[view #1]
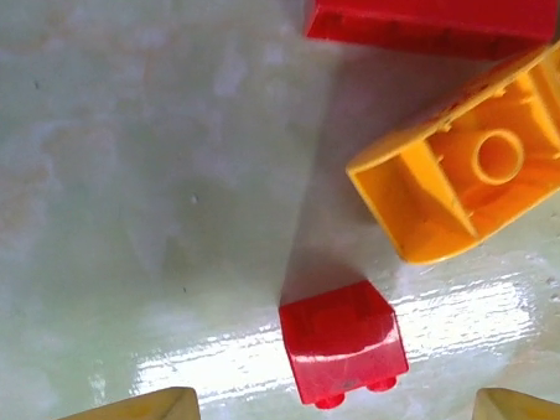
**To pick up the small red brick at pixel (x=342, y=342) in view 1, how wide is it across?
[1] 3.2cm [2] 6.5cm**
1

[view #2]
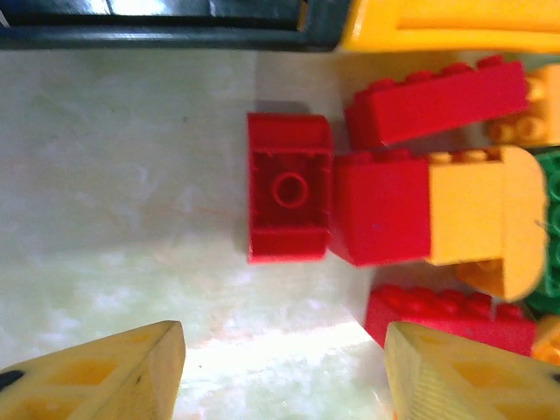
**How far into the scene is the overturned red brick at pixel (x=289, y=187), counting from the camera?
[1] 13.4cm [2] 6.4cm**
1

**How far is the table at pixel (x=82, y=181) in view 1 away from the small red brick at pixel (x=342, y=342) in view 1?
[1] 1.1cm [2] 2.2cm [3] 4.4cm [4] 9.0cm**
4

